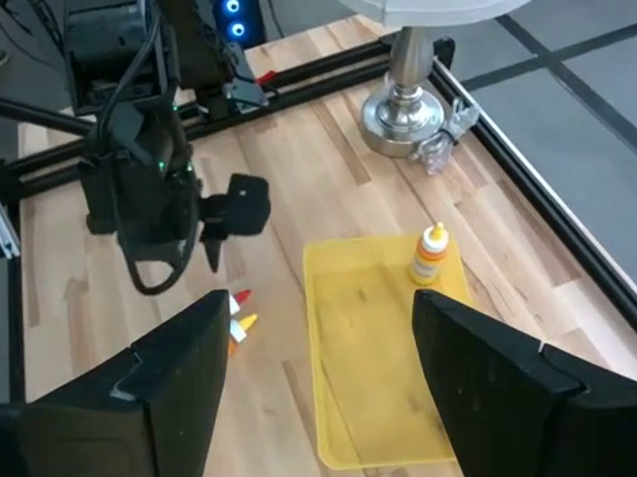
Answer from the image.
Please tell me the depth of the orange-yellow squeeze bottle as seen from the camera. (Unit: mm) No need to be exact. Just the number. 503
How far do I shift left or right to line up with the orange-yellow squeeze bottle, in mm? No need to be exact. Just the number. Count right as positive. +152
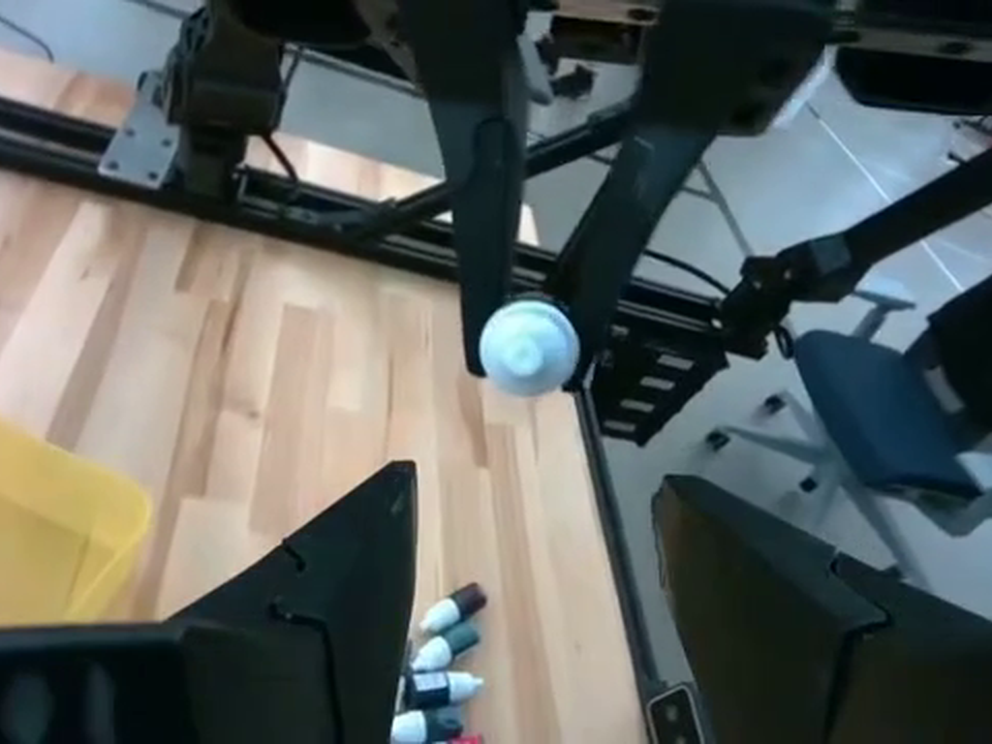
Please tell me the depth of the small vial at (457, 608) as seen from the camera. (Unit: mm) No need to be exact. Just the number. 436
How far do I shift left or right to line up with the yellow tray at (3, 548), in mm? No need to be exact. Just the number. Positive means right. -280
